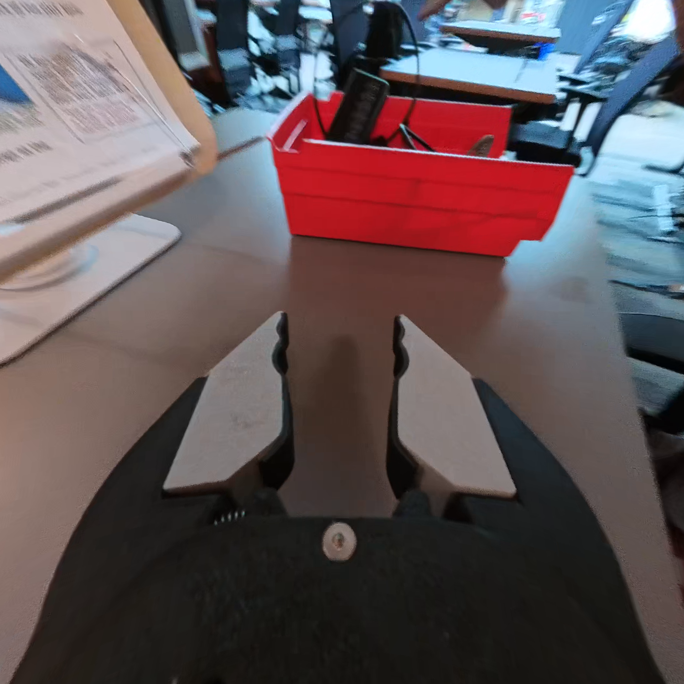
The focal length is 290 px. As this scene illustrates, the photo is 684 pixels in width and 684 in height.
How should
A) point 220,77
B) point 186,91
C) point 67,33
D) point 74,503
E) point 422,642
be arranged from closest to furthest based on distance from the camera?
point 422,642
point 74,503
point 67,33
point 186,91
point 220,77

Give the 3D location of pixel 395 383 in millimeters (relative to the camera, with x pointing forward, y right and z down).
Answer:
(98, 18, 14)

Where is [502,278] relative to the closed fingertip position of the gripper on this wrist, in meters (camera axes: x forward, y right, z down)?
(0.164, 0.177, -0.055)

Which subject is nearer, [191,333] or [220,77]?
[191,333]

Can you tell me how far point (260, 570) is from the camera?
0.153 feet

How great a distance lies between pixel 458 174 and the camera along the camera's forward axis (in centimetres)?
26.5

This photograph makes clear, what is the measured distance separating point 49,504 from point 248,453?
18.4cm

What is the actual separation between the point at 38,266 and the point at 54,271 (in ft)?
0.053

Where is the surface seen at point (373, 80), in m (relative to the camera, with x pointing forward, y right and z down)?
(0.359, 0.039, -0.327)

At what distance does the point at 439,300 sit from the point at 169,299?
26.1 cm

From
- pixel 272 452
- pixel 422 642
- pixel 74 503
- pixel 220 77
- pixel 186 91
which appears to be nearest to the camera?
pixel 422 642

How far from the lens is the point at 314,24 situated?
3.836 metres

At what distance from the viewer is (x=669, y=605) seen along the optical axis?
0.146 m

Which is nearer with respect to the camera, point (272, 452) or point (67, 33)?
point (272, 452)

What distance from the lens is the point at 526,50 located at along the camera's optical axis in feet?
6.441

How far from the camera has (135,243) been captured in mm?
316

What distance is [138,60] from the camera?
0.776ft

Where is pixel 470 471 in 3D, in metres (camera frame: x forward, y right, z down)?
(0.065, 0.029, 0.029)

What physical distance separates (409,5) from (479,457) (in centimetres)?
358.2

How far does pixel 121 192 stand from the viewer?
20.8 cm

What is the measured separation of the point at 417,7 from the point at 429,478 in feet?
12.049

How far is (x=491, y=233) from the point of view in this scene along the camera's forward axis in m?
0.311

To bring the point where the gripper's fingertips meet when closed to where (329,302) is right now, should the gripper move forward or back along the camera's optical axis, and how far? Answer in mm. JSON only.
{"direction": "forward", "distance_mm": 126}

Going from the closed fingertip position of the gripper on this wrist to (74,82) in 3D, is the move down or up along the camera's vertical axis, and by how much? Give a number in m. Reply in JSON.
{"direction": "up", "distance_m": 0.169}

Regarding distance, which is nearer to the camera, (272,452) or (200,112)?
(272,452)

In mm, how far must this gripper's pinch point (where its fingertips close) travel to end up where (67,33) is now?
283

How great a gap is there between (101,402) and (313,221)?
0.256m
